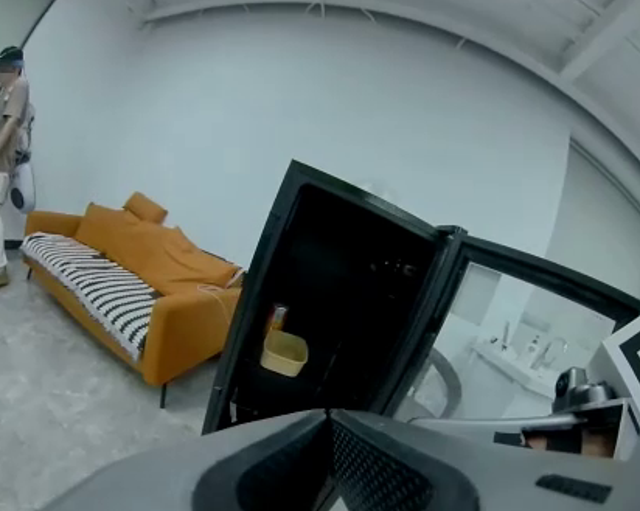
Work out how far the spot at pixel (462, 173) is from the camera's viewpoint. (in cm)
119.9
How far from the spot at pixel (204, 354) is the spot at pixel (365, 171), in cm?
129.9
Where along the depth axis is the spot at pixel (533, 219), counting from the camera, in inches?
44.6
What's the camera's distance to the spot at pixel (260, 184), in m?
1.368
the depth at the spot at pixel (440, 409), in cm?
36.9
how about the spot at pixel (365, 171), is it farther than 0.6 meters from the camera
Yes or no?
yes
